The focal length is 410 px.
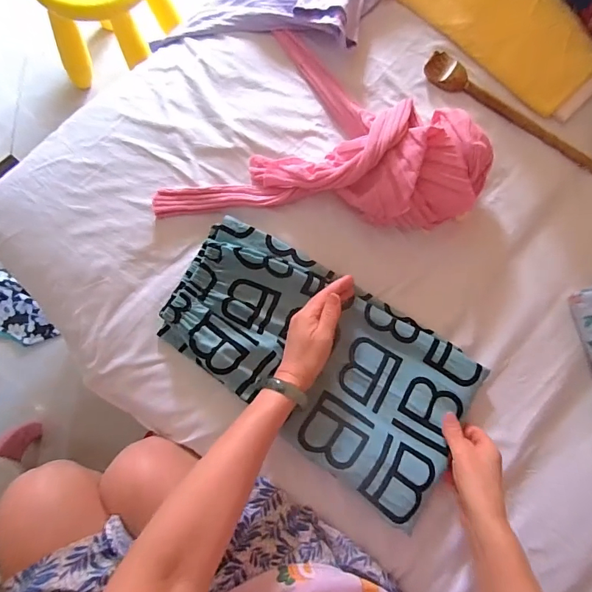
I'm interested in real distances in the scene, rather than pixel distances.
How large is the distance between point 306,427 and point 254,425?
0.098 meters

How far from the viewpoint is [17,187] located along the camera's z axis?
538 mm

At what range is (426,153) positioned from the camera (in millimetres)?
515

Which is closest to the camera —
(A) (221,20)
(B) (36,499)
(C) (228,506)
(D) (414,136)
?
(C) (228,506)

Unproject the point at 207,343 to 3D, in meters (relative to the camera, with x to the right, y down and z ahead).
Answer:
(-0.109, 0.058, 0.502)

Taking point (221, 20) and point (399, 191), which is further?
point (221, 20)

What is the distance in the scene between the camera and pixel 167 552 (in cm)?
34.1

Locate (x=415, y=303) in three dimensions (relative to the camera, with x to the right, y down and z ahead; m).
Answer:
(0.165, 0.010, 0.561)

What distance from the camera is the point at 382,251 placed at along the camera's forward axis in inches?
22.12

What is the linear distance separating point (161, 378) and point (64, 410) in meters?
0.496

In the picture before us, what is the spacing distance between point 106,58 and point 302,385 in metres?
1.134

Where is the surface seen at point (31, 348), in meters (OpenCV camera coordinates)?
(-0.609, 0.120, 0.937)

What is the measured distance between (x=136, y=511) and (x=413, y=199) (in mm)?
493

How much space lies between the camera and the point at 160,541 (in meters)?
0.345

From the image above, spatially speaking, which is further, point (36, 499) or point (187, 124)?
point (187, 124)

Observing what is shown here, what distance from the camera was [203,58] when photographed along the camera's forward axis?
619mm

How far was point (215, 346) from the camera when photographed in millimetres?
501

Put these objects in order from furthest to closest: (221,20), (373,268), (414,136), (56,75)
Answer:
(56,75) → (221,20) → (373,268) → (414,136)

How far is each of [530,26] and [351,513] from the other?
712 mm

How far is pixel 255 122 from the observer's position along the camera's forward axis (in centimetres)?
58.5

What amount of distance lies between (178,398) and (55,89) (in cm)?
105.4

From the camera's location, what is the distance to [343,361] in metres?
0.536
